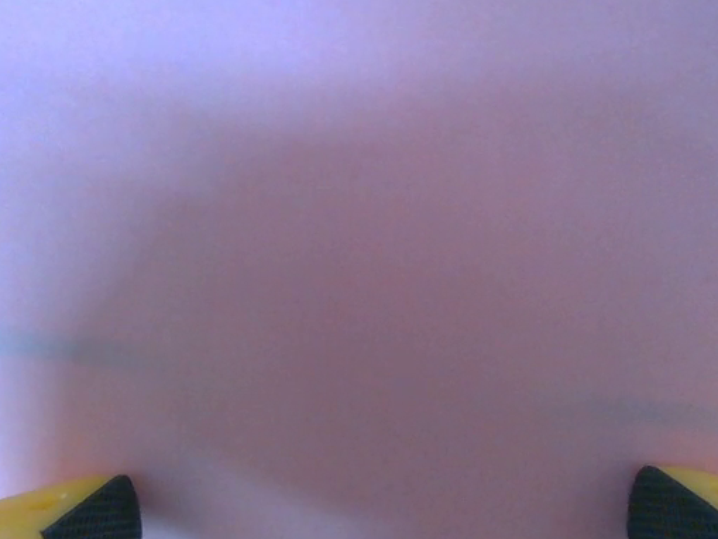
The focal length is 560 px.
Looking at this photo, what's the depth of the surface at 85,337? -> The surface at 85,337 sits about 8.9 centimetres away.
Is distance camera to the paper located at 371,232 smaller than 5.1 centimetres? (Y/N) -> N
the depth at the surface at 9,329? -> Roughly 9.0 centimetres from the viewpoint.
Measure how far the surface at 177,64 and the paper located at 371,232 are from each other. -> 3.8 centimetres or so.
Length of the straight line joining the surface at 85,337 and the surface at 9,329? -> 1.3 centimetres or so.
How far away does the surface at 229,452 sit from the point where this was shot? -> Depth: 9.1 centimetres.
